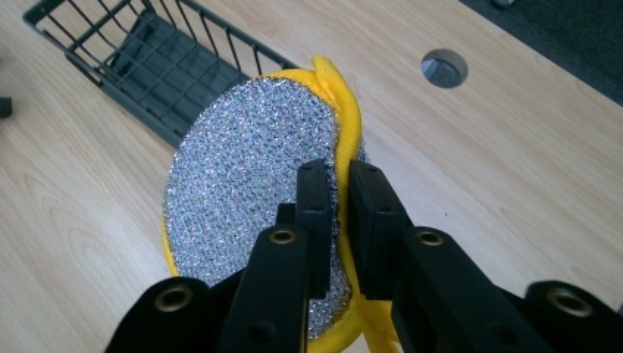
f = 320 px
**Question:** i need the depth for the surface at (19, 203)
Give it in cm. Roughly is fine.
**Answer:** The camera is 30 cm from the surface at (19, 203).

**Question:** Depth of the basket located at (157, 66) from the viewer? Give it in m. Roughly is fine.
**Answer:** It's roughly 0.31 m from the lens.

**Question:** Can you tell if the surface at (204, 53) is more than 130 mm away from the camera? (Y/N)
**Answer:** Y

